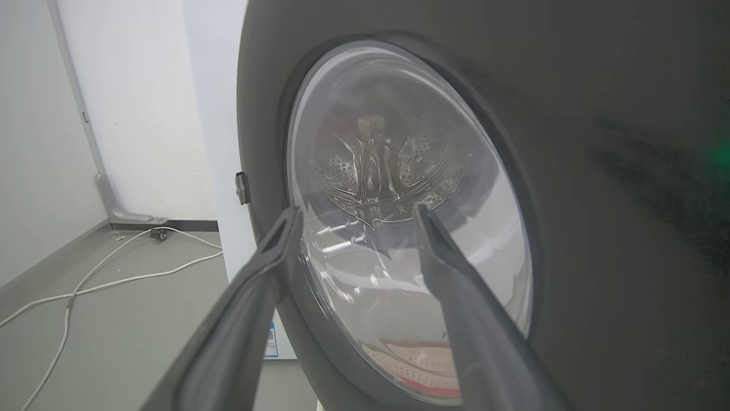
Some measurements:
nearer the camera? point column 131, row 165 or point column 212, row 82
Point column 212, row 82, by the look of it.
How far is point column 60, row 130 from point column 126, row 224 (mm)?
About 389 millimetres apart.
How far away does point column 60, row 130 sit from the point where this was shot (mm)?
Somewhere near 834 millimetres.
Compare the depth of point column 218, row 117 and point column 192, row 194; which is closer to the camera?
Closer: point column 218, row 117
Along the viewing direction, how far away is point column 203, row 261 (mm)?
Depth: 942 millimetres.
